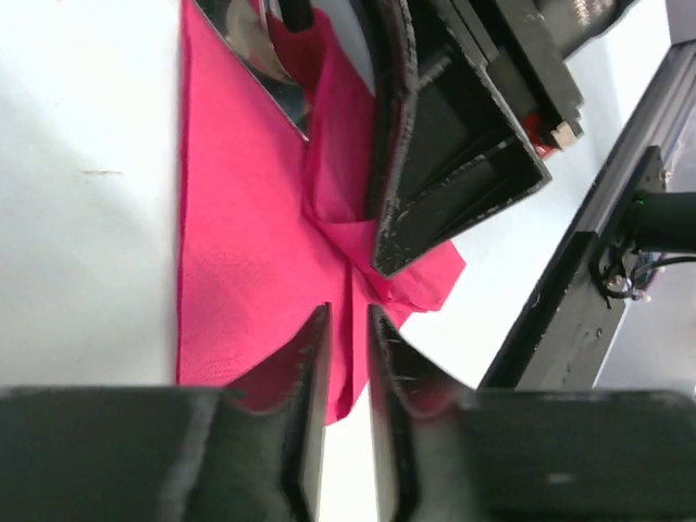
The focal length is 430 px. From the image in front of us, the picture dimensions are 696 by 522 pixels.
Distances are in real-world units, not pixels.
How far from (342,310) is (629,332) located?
17.04 inches

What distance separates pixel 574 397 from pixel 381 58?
187 mm

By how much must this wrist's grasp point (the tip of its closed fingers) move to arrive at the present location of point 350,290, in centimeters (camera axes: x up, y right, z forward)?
(0.4, 0.1, 7.0)

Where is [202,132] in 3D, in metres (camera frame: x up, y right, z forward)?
(0.052, -0.059, 0.166)

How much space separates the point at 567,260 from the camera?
392mm

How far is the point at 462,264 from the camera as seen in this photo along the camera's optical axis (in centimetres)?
26.7

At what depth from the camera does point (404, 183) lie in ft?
0.58

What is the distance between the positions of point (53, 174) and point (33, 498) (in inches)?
5.52

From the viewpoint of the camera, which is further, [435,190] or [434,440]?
[435,190]

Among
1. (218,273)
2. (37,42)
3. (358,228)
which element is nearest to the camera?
(37,42)

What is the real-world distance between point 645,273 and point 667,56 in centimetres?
28.3

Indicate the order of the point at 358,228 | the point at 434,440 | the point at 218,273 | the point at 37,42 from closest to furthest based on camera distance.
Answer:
the point at 434,440 → the point at 37,42 → the point at 218,273 → the point at 358,228

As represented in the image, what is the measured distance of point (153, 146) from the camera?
157 mm

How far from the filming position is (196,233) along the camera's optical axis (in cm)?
16.8

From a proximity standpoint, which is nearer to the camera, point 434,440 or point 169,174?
point 434,440

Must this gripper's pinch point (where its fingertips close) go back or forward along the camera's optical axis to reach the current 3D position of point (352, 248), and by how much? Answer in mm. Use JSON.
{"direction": "forward", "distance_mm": 57}

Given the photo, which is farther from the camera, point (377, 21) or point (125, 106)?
point (377, 21)

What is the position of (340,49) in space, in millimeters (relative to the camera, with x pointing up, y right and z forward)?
(104, -5, 204)

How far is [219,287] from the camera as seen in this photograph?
175 mm

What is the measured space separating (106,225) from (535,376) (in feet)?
1.09

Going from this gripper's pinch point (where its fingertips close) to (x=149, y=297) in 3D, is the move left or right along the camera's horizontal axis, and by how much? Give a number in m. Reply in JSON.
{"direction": "left", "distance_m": 0.075}

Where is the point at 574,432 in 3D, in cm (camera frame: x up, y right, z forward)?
(-1.3, 1.7, 3.2)

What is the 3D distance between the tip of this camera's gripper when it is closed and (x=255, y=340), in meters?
0.06

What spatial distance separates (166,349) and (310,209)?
86 millimetres

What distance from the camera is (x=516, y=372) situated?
13.40 inches

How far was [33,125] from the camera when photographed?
5.28 inches

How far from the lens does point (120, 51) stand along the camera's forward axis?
5.81 inches
